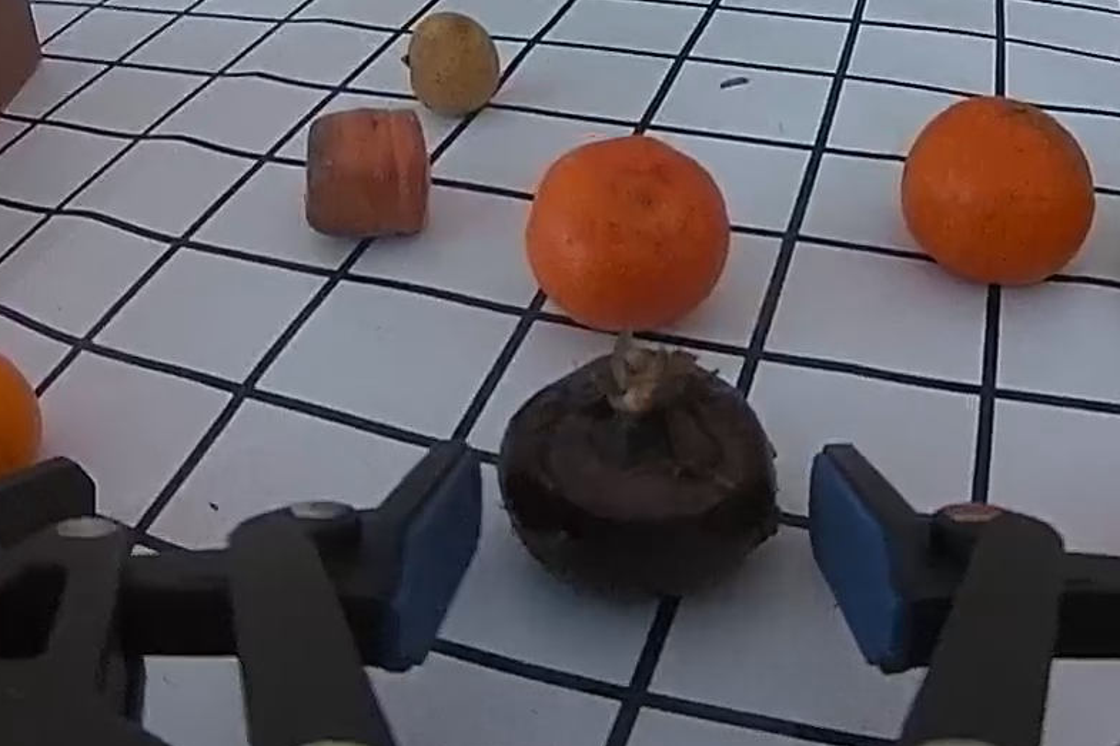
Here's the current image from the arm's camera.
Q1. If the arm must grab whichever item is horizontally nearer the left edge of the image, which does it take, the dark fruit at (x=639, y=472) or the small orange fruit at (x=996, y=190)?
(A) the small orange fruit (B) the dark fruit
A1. (B) the dark fruit

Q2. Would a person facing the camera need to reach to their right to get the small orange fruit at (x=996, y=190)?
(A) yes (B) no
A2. (B) no

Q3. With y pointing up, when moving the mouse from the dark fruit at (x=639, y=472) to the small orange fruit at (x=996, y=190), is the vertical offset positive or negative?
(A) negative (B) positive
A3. (B) positive

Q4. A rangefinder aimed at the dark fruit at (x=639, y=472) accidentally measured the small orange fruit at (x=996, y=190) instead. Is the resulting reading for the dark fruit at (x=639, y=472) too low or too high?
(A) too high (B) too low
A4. (A) too high

